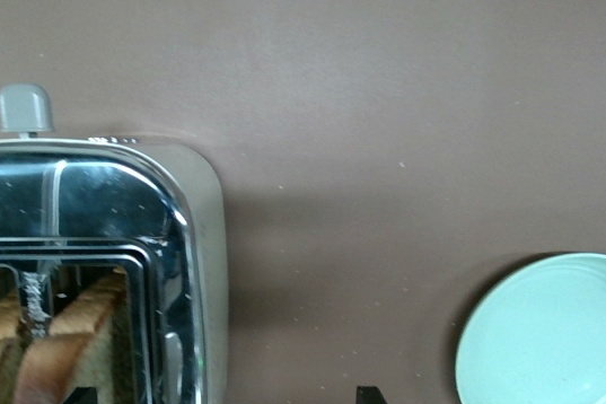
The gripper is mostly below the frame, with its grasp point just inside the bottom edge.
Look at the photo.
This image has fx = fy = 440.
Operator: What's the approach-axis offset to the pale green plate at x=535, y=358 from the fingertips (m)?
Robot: 0.235 m more.
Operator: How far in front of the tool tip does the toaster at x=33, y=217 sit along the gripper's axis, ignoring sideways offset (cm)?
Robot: That'd be 3.5 cm.
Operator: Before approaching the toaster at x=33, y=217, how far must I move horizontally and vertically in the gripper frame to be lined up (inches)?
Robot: Shift 3.5 in left and 2.6 in up.
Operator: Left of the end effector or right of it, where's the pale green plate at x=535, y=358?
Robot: Right!
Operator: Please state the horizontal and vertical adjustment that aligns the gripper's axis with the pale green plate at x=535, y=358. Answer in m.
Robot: Move 0.270 m right and 0.078 m down.
